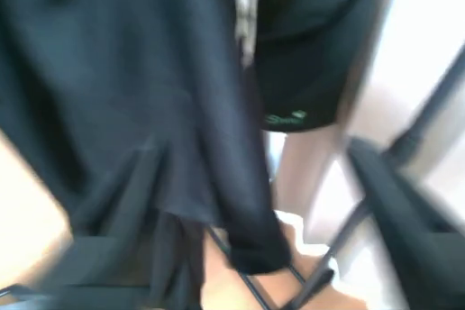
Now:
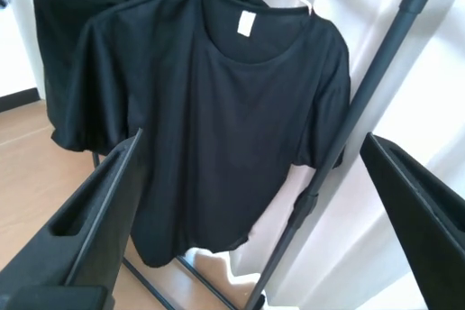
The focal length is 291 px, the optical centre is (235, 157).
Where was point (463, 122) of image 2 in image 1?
out of view
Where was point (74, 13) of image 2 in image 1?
out of view
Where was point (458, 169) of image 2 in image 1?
out of view
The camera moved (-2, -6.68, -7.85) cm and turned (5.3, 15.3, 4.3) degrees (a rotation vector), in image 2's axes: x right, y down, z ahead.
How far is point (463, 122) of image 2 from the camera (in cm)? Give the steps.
Match in image 1: out of view, so can't triangulate
Depth by eye ≈ 46.7 cm
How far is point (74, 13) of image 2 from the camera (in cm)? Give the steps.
Match in image 1: out of view, so can't triangulate
Depth by eye ≈ 46.8 cm
